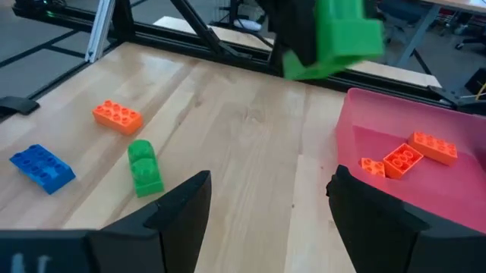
Compute the left/right, up/down and forward/back components of the move to the green block located at (348, 35), in the hand frame.
Answer:
It's 43 millimeters right, 61 millimeters up and 41 millimeters forward.
Forward gap along the gripper's axis between gripper tips and the orange block located at (117, 117)?
Answer:
Estimated 232 millimeters.
In this wrist-cam shot, is the blue block located at (42, 167) on the left or the right side of the fingers?
Answer:
Easy: left.
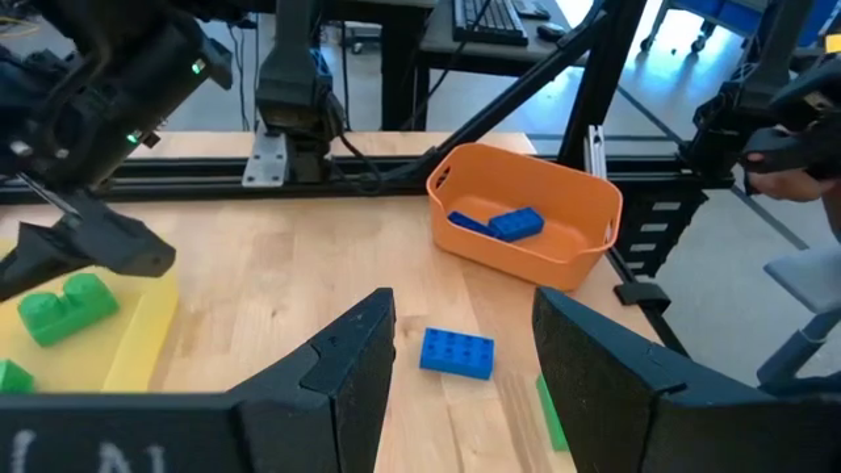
Compute the left/right, up/down and forward/back components of the move to the green block located at (57, 315), in the hand frame.
Answer:
It's 325 millimeters left, 128 millimeters down and 220 millimeters forward.
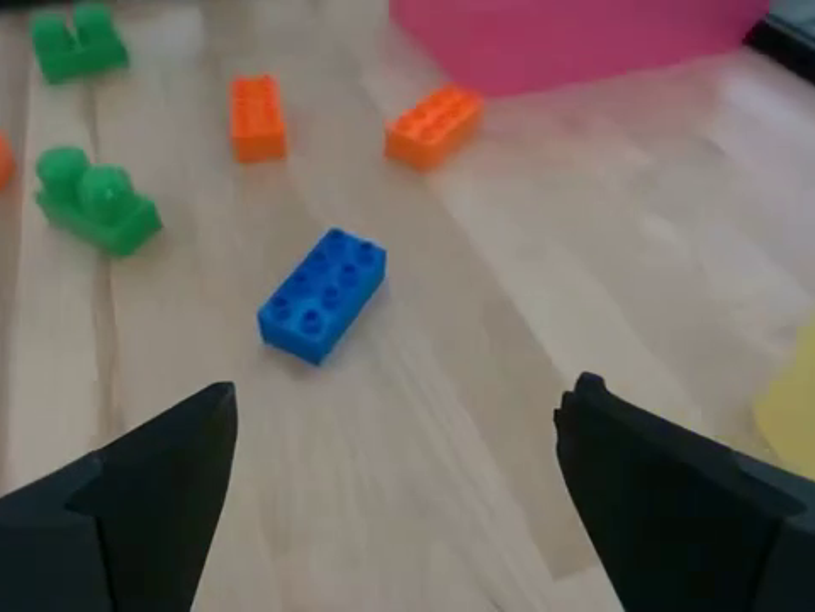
Compute the left/right, up/down and forward/back components of the move to the orange block located at (430, 130), in the hand frame.
Answer:
It's 42 millimeters right, 41 millimeters up and 239 millimeters forward.
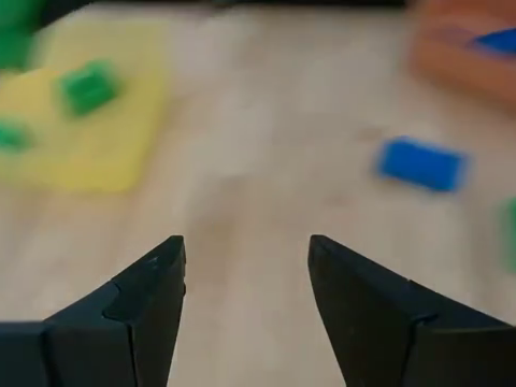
Compute the left/right, up/down and forward/back components of the move to the green block located at (88, 84), in the hand frame.
Answer:
It's 148 millimeters left, 42 millimeters up and 300 millimeters forward.
